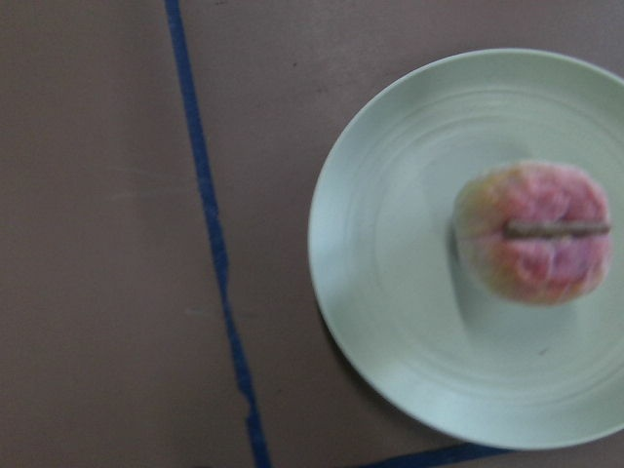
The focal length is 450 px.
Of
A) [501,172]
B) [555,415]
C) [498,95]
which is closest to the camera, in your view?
[501,172]

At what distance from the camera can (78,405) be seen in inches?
11.61

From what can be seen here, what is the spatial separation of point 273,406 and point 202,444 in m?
0.05

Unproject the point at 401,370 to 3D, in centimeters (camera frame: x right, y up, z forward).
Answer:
(5.1, -8.1, 26.4)

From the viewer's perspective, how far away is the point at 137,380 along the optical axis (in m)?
0.29

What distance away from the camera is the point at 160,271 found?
0.30 m

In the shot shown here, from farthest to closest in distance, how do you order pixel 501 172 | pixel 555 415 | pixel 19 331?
pixel 19 331 → pixel 555 415 → pixel 501 172

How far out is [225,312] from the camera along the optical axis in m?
0.29

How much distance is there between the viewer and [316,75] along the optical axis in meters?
0.30

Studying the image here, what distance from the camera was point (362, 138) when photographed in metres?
0.27

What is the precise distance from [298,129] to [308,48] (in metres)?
0.06

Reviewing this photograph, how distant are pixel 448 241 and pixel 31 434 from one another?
0.979 feet

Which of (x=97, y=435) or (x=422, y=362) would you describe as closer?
(x=422, y=362)

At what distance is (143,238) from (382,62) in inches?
7.78

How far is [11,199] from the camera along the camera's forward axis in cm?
31.4

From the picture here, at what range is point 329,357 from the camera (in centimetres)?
28.3

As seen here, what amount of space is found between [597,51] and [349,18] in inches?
6.33

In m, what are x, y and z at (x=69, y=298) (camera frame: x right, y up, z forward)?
(-0.164, -0.045, 0.303)

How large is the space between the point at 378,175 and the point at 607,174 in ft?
0.45

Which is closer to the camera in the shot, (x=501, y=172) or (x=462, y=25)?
(x=501, y=172)

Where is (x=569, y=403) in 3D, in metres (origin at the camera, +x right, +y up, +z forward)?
(0.144, -0.096, 0.252)

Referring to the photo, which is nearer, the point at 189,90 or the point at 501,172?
the point at 501,172

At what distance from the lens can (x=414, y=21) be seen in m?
0.30
